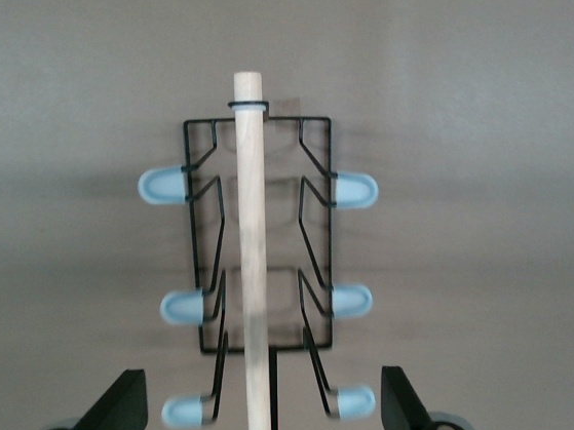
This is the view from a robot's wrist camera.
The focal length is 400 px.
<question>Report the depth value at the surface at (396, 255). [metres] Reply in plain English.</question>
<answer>It's roughly 0.395 metres from the lens.</answer>
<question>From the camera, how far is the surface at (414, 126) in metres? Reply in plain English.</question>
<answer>Estimated at 0.372 metres.</answer>
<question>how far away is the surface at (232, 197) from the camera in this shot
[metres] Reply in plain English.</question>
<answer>Looks like 0.378 metres.</answer>
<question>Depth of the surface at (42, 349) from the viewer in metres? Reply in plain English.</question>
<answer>Estimated at 0.399 metres.</answer>
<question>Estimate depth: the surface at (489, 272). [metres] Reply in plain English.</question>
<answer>I'd say 0.402 metres.</answer>
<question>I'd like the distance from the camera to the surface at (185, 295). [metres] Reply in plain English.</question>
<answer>0.234 metres from the camera.</answer>
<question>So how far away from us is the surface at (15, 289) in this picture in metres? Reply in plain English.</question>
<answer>I'd say 0.386 metres.</answer>
